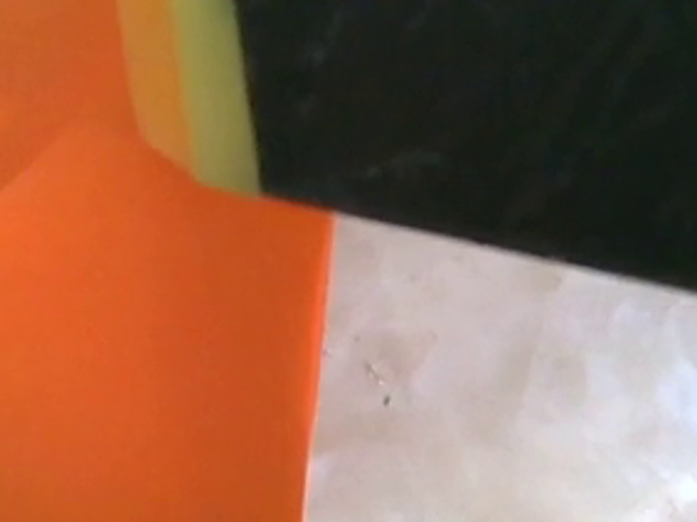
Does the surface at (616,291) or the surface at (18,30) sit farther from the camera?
The surface at (616,291).
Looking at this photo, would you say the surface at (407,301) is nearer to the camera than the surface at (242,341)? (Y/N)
N.
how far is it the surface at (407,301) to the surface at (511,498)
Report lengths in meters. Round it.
About 0.03 m.
